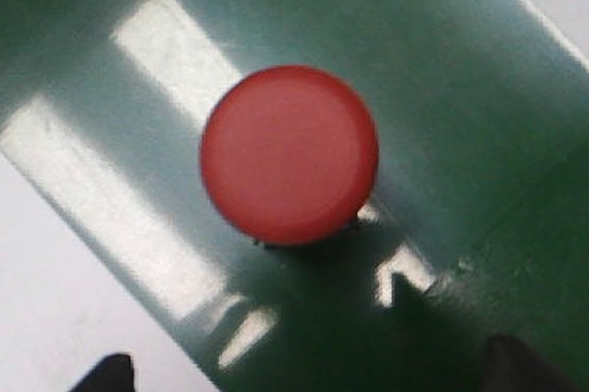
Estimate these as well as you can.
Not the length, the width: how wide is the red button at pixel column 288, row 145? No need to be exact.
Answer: roughly 3 centimetres
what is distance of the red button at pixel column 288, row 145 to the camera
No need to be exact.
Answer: roughly 15 centimetres
